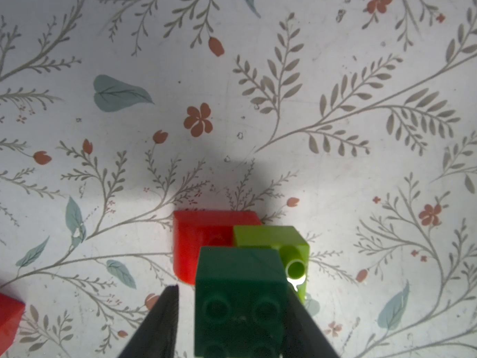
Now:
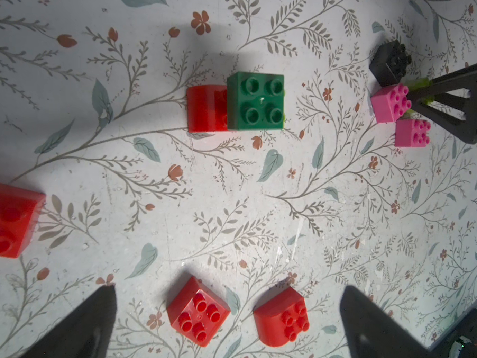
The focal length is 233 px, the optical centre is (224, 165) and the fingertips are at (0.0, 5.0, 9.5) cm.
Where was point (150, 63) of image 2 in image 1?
[128, 177]
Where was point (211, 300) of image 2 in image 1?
out of view
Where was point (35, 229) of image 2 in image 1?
[16, 332]
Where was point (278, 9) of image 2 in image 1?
[337, 82]
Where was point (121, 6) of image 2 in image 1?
[97, 113]
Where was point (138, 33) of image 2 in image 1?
[115, 142]
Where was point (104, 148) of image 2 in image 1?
[77, 268]
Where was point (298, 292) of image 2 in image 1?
out of view
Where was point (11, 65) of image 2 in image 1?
out of view
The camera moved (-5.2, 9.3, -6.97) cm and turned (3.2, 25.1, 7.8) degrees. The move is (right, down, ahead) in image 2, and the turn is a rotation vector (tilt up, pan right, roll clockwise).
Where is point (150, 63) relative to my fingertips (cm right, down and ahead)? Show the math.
Match in image 1: (128, 177)
Lens distortion: small
Corrected for the turn = (128, 177) rotated by (-3.2, -25.1, -7.8) degrees = (-26, 224)
Disparity in x = -26 − 150 = -176 px
Pixels from centre = -26 − 224 = -250 px
Depth = (focal length × move right − pixels from centre × move ahead) ÷ disparity = (233 × (-5.2) − (-250) × (-6.97)) ÷ (-176) = (-1211.6 − 1742.5) ÷ (-176) = -2954.1 ÷ (-176) = 16.8 cm
Right of the camera ≈ -5.4 cm
Down from the camera ≈ -6.8 cm
From the fingertips = (right, down, depth) − fingertips = (-5.4, -6.8, 16.8) − (0.0, 5.0, 9.5) = (-5.4, -11.8, 7.3) cm
Between the fingers? no
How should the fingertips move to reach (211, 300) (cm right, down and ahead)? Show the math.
Match in image 1: out of view, so can't triangulate
Depth by eye ≈ 18.3 cm
Right of the camera ≈ -1.1 cm
Down from the camera ≈ 10.0 cm
From the fingertips = (right, down, depth) − fingertips = (-1.1, 10.0, 18.3) − (0.0, 5.0, 9.5) = (-1.1, 5.0, 8.8) cm
Between the fingers? no
